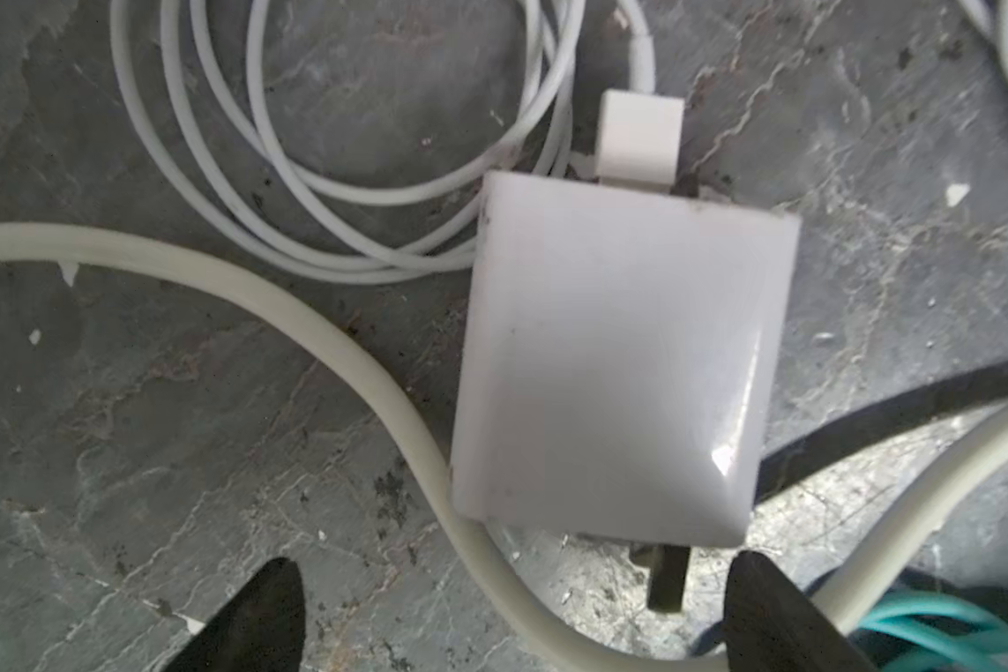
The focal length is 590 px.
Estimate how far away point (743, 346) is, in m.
0.089
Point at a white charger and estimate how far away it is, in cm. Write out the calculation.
Position in the image: (624, 287)
Edges: (470, 295), (781, 337)
Size in pixels = sqrt((781 - 470)^2 + (337 - 295)^2) = 314 px
Real size ≈ 4.7 cm
Depth = focal length * real size / size in pixels = 590 * 4.7 / 314 = 8.8 cm
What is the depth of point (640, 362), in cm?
8.9
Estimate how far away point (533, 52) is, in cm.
11.5
